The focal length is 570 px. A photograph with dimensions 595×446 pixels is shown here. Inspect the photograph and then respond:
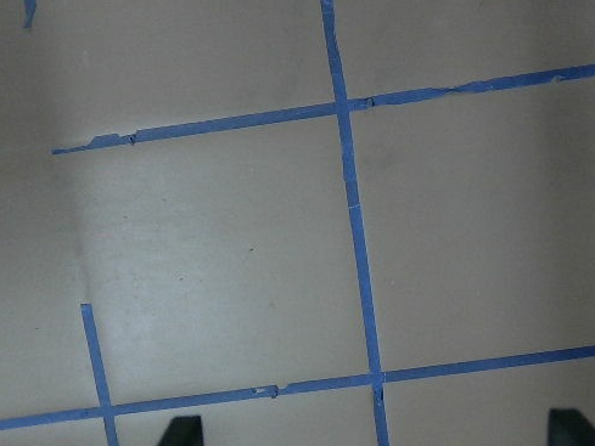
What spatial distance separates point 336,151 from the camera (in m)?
0.478

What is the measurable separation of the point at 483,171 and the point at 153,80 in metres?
0.288

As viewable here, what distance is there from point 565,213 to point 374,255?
0.166 meters

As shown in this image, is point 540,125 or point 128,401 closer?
point 540,125

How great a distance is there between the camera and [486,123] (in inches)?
18.29

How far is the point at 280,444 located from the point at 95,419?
0.559 ft

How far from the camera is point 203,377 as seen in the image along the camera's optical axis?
20.27 inches

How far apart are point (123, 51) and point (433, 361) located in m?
0.376

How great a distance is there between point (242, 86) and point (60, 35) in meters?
0.158

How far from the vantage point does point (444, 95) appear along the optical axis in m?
0.464

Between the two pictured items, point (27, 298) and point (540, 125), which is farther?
point (27, 298)

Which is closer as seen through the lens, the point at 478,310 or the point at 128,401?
the point at 478,310

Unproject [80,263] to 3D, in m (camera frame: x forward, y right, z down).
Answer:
(0.509, -0.190, 0.035)

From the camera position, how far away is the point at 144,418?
0.525 meters

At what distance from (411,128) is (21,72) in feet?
1.091

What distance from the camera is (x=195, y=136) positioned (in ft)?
1.593

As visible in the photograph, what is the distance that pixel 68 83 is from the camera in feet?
1.601

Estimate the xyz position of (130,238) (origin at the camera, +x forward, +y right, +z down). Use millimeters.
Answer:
(503, -145, 14)

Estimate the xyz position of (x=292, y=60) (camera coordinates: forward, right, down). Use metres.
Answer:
(0.470, -0.004, -0.135)

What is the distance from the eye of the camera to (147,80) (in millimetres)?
482

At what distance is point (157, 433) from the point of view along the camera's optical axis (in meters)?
0.526
